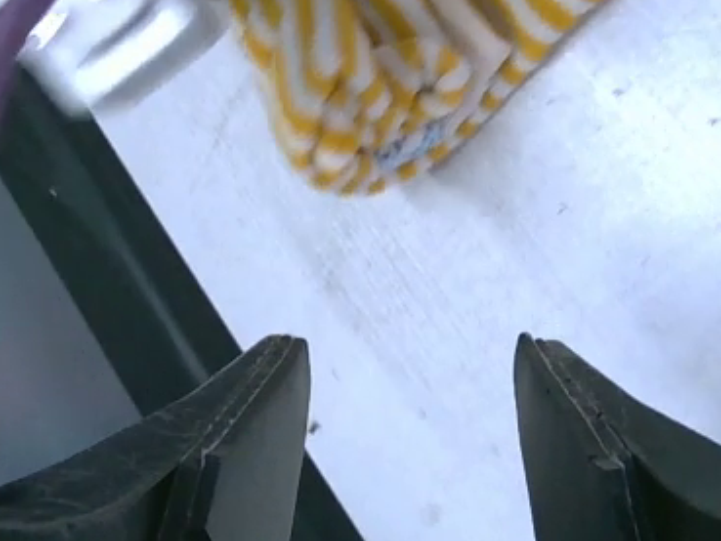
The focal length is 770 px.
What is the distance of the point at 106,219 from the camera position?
52.6 cm

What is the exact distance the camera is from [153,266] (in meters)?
0.504

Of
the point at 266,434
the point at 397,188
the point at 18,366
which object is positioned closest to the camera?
the point at 266,434

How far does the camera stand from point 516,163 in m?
0.308

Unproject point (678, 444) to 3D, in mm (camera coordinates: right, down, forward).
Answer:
(37, 20, 88)

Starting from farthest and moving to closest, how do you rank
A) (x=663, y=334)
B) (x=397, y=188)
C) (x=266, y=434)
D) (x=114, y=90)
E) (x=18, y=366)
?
(x=18, y=366) → (x=397, y=188) → (x=663, y=334) → (x=114, y=90) → (x=266, y=434)

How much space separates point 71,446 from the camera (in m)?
0.654

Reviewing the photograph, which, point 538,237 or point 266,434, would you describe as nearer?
point 266,434

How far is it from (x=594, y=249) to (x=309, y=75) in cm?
12.7

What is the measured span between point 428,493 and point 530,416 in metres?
0.272

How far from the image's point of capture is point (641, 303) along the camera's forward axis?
0.943 ft

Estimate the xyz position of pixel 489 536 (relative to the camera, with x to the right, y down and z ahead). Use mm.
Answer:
(62, 128, 370)

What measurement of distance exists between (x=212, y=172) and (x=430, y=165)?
159mm

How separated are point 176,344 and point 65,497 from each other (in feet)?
1.460

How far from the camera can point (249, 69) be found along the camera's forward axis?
0.398 m

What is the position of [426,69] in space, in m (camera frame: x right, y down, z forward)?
(0.024, -0.073, 0.278)

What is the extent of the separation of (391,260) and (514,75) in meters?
0.112

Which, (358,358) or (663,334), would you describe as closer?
(663,334)

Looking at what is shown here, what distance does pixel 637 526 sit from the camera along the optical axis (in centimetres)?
7.2

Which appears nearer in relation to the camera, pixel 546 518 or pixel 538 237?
pixel 546 518

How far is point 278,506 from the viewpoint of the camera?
123 mm

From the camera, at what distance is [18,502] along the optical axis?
7.1 cm

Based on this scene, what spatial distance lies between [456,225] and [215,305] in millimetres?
189
